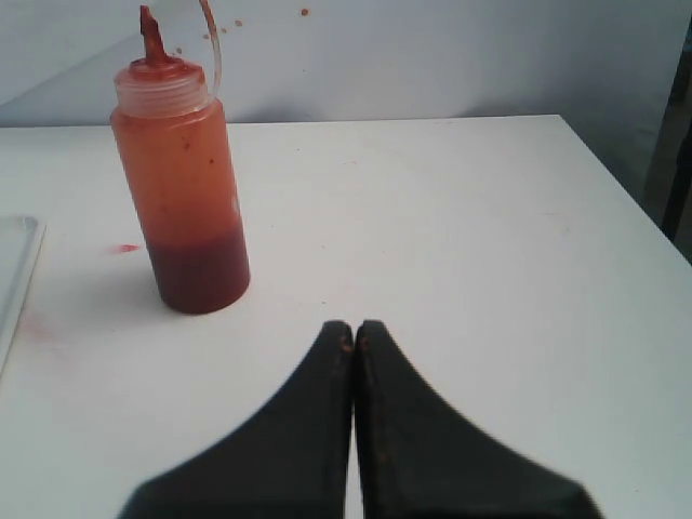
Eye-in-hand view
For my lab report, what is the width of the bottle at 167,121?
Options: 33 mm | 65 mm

65 mm

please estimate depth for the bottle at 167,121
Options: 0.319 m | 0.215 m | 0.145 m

0.319 m

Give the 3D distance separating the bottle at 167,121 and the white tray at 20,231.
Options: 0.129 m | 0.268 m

0.268 m

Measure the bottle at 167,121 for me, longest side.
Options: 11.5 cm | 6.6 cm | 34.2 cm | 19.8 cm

19.8 cm

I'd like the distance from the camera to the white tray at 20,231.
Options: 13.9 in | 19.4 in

19.4 in

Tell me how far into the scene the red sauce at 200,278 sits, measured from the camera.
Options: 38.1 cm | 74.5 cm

38.1 cm

